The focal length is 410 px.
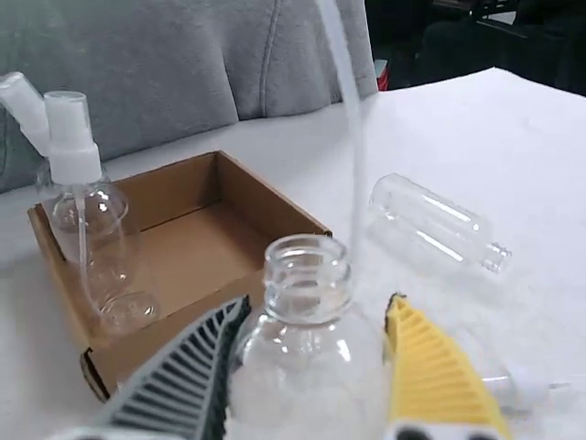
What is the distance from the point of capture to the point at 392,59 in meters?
2.072

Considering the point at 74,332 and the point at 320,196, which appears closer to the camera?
the point at 74,332

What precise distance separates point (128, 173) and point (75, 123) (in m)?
0.220

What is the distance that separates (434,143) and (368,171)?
10.3cm

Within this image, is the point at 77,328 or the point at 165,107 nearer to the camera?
the point at 77,328

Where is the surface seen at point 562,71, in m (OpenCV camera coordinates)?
(0.925, -0.515, 1.421)

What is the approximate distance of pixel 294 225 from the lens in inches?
11.70

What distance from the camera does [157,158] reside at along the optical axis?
43.6 cm

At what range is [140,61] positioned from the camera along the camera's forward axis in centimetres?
35.2

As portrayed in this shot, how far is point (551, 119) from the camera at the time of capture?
0.514 meters

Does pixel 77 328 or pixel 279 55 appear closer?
pixel 77 328

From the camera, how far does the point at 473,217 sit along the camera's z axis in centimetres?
35.5

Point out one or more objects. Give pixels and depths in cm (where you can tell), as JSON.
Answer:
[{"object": "upright clear bottle", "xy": [306, 275]}, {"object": "cardboard box", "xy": [220, 238], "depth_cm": 34.1}]

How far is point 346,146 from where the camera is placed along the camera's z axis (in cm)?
47.0

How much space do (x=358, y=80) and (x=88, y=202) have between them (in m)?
0.410

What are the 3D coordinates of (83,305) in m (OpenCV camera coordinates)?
(-0.129, 0.052, 0.255)

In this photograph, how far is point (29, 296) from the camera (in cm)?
29.7

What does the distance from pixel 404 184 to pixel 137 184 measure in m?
0.235
